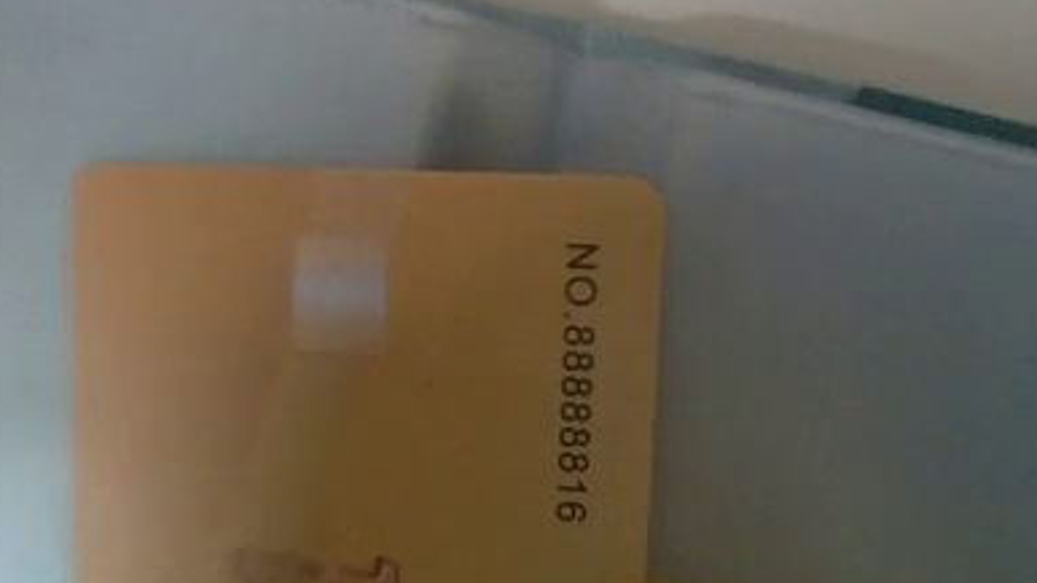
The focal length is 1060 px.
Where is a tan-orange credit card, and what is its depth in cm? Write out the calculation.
Pixel: (366, 388)
Edge pixels: (78, 524), (645, 535)
Size in the image = √((645 − 78)² + (535 − 524)²) = 567 px
True size ≈ 5.4 cm
Depth = focal length × true size ÷ size in the image = 1060 × 5.4 ÷ 567 = 10.1 cm
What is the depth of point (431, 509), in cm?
9.5
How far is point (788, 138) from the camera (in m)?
0.09
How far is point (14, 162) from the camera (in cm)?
11.2
